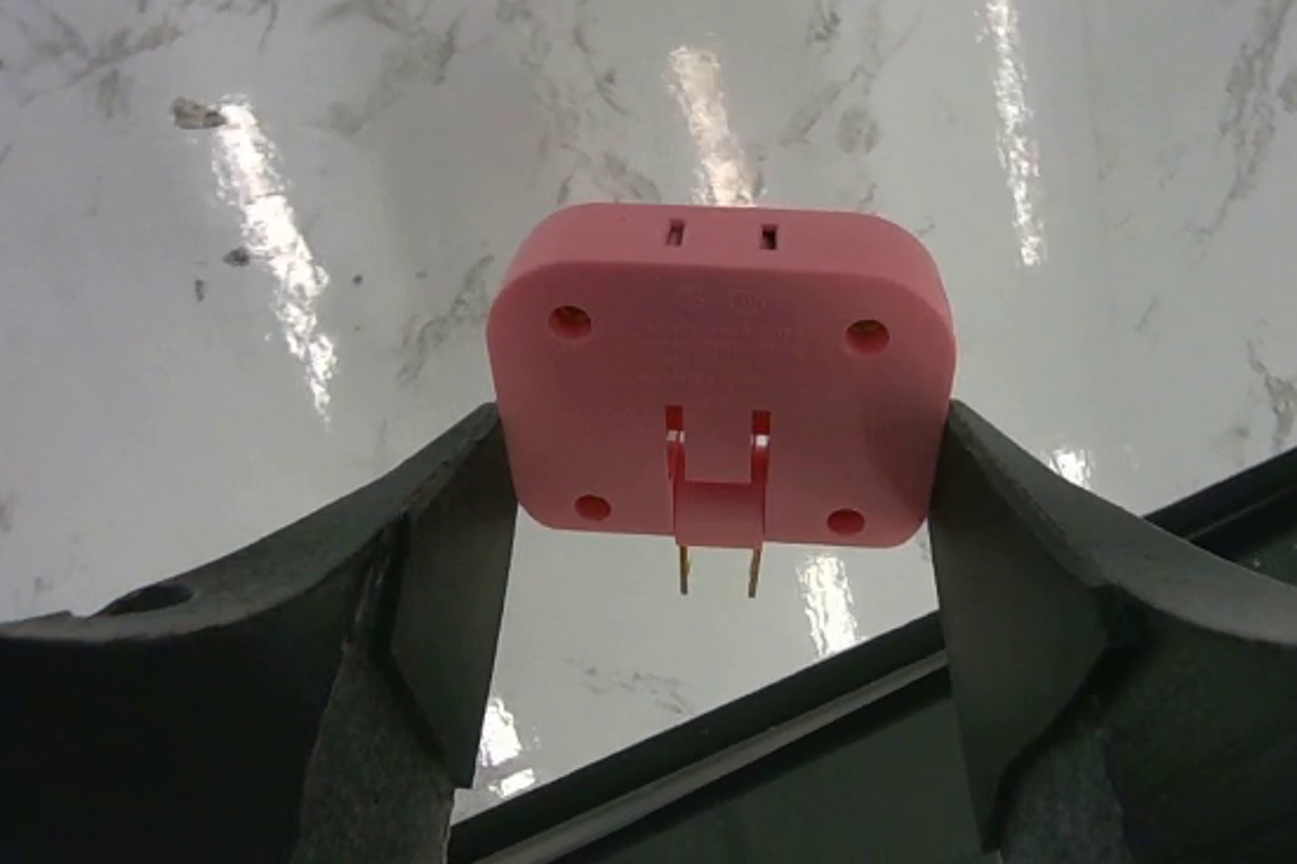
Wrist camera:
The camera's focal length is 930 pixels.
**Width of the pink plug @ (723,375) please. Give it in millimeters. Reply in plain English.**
The width of the pink plug @ (723,375) is 62 millimeters.

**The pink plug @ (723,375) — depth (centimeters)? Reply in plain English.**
From the viewpoint of this photo, the pink plug @ (723,375) is 12.6 centimeters away.

